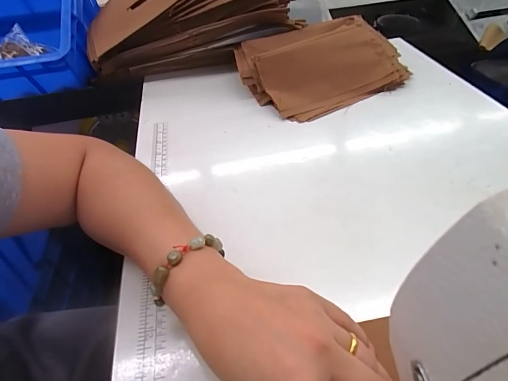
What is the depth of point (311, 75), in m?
0.495
